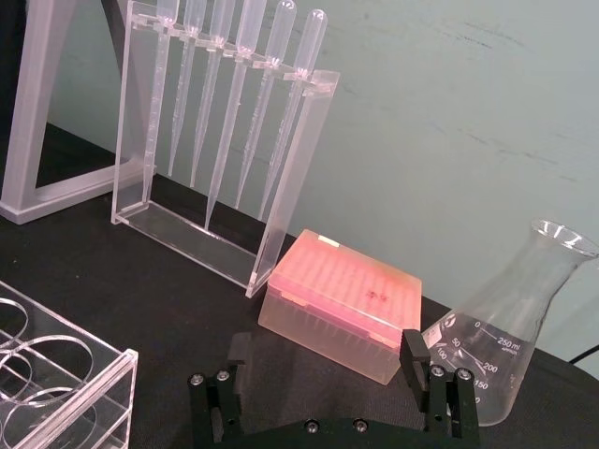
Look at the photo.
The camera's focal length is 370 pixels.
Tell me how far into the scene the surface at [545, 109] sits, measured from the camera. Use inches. Depth: 23.6 inches.
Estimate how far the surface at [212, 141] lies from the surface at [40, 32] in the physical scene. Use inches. The distance is about 19.5 inches.
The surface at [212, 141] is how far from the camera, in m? Its depth is about 0.758 metres.
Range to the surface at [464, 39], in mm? I'd estimate 582 millimetres.
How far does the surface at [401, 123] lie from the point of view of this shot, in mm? That's 654 millimetres.
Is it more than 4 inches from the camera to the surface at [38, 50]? Yes
